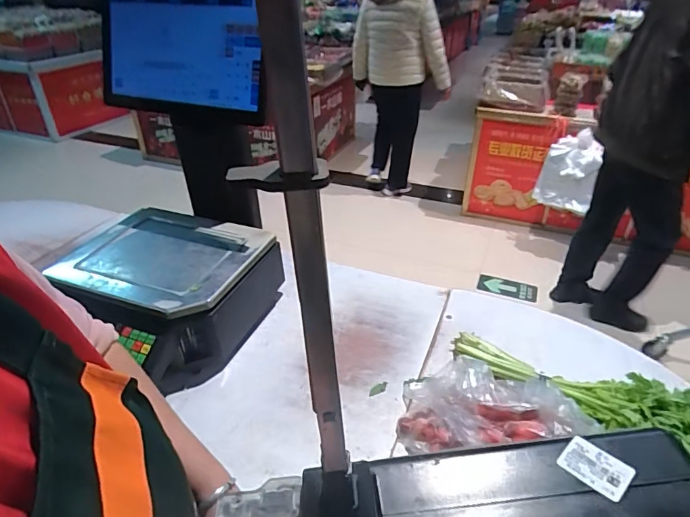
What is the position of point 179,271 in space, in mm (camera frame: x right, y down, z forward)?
(-308, 24, 846)

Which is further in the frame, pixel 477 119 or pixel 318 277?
pixel 477 119

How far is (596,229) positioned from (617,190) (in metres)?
0.287

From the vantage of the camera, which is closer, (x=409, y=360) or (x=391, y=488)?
(x=391, y=488)

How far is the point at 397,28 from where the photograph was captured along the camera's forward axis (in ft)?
7.211

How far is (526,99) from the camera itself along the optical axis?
7.370 feet

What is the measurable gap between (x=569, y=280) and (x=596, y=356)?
1386mm

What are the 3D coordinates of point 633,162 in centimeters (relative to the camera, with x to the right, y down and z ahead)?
(100.9, -33.7, 158.8)

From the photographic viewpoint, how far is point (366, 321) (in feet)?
3.107

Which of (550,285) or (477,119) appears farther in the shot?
(477,119)

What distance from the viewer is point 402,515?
284mm

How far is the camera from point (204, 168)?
91.1 cm

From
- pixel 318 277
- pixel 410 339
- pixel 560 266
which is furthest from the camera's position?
pixel 560 266

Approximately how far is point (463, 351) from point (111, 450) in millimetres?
670

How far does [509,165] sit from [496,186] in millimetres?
152

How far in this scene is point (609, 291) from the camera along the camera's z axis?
78.45 inches

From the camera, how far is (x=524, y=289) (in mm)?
2247

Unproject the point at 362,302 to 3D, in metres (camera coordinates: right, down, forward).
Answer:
(0.039, 0.098, 1.000)

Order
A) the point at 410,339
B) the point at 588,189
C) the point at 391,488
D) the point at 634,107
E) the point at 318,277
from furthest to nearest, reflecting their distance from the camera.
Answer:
the point at 588,189, the point at 634,107, the point at 410,339, the point at 391,488, the point at 318,277

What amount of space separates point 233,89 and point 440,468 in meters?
0.712

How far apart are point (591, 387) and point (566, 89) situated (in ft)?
5.791

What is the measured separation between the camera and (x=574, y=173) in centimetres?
211.5

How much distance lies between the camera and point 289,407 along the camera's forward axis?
0.782 meters
